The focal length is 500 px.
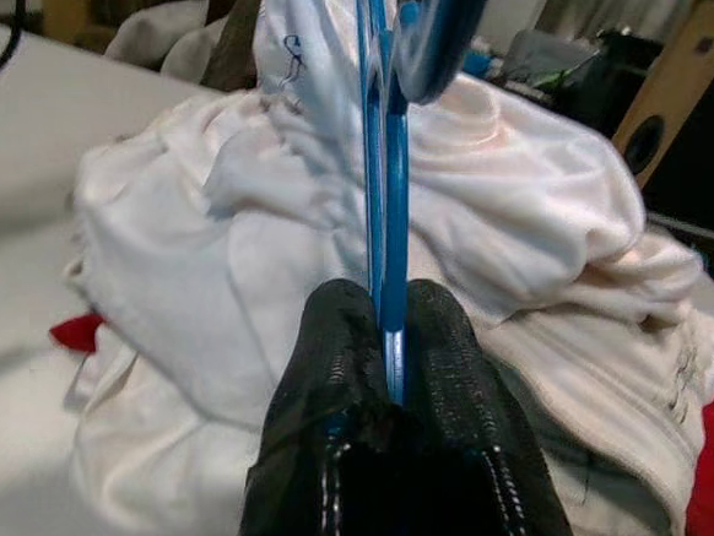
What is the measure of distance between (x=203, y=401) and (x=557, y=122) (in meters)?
0.22

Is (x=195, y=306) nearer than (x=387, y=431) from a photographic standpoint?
No

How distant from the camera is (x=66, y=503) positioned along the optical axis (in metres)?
0.24

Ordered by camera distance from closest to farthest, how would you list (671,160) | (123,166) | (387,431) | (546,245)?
(387,431) < (546,245) < (123,166) < (671,160)

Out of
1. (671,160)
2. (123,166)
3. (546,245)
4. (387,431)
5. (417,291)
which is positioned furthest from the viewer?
(671,160)

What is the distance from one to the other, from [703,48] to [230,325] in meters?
0.99

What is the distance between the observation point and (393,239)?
0.08 m

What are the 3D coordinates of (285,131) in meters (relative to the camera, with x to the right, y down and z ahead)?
(-0.046, -0.086, 0.315)

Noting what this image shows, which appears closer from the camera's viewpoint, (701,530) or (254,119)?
(701,530)

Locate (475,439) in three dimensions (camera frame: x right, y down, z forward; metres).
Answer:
(0.014, 0.020, 0.060)

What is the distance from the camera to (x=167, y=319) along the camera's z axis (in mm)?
248

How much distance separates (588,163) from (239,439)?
20.1 centimetres

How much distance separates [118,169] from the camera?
319 mm

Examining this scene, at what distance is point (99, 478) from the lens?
9.34 inches

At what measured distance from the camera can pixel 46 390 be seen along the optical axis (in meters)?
0.28

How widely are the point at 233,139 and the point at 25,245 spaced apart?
21.0 centimetres

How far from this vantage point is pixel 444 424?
2.42 inches

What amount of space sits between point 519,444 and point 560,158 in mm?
190

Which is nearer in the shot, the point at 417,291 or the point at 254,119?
the point at 417,291

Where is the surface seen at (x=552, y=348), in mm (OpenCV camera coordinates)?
(82, 34, 212)

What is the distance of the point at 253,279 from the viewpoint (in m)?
0.24

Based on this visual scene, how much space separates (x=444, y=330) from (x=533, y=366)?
14.5 centimetres

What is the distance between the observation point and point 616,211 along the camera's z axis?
0.659ft
